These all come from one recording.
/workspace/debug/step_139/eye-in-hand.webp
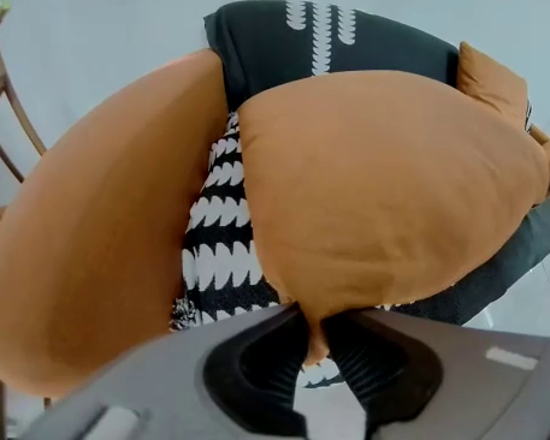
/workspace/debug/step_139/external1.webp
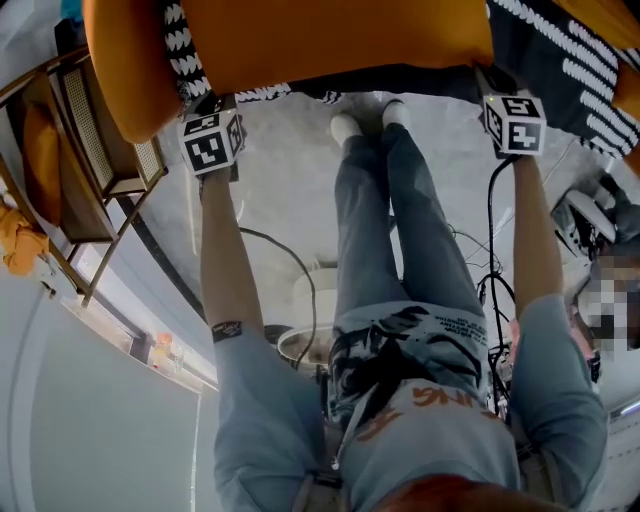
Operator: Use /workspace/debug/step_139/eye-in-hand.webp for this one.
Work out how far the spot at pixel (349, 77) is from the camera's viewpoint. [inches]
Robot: About 7.6 in.
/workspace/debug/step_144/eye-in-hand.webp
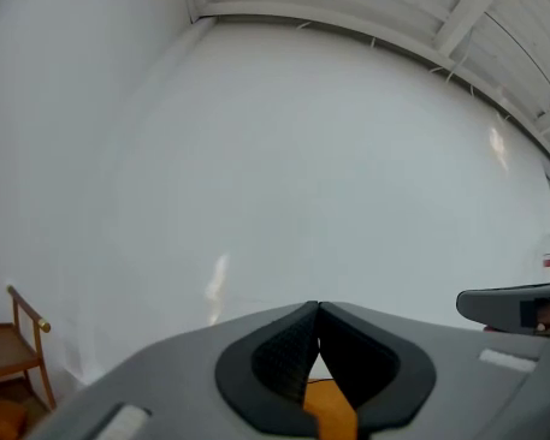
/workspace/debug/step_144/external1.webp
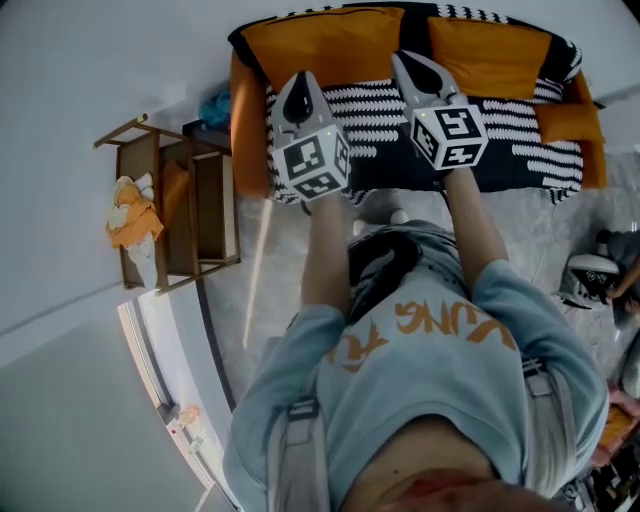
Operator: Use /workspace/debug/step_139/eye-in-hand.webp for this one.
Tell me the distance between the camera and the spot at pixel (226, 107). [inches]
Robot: Maybe 16.2 in.
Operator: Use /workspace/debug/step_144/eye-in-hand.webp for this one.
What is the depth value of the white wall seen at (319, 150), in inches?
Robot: I'd estimate 30.1 in.
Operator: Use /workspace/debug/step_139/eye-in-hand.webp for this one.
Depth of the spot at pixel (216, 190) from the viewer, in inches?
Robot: About 9.5 in from the camera.
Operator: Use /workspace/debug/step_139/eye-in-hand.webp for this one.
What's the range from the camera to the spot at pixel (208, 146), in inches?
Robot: 11.8 in or so.
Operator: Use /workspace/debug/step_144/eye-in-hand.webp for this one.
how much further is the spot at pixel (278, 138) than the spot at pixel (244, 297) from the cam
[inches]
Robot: The gap is 5.5 in.
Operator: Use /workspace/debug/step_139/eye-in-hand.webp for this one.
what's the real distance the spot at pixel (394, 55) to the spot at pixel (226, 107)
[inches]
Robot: 19.2 in or so.
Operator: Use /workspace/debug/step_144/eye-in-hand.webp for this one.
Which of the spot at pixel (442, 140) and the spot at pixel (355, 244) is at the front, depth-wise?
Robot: Looks like the spot at pixel (355, 244).
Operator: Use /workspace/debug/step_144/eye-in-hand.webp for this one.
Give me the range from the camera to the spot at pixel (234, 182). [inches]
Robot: Somewhere near 29.2 in.
